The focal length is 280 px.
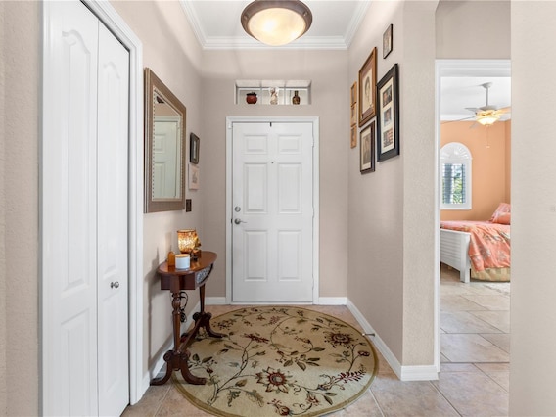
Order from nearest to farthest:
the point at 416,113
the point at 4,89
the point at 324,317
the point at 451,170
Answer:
the point at 4,89, the point at 416,113, the point at 324,317, the point at 451,170

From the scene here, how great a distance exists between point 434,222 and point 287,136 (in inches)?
75.6

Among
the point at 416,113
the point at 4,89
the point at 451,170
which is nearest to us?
the point at 4,89

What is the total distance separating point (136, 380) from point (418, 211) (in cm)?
213

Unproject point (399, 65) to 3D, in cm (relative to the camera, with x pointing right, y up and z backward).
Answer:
(86, 101, -200)

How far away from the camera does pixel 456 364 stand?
2.18 m

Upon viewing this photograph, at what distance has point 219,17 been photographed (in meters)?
2.82

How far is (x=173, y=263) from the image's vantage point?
207 cm

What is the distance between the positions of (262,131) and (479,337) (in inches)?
118

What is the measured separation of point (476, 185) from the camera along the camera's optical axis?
22.1ft

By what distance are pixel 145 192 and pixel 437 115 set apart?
205 centimetres

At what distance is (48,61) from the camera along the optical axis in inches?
39.6

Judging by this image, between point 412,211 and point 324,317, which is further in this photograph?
point 324,317

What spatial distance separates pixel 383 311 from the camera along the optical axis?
7.60 ft

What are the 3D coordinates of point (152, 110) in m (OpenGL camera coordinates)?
(-0.85, 0.66, -1.87)

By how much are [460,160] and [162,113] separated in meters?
7.00

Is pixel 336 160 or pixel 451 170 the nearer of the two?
pixel 336 160

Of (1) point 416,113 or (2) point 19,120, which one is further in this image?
(1) point 416,113

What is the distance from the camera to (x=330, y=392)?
1.83 m

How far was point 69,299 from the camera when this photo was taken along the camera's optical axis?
1.16 meters

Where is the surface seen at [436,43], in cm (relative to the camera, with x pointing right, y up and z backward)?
(116, 122, -210)

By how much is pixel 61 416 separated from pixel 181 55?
2.66 metres

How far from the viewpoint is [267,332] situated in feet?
8.65
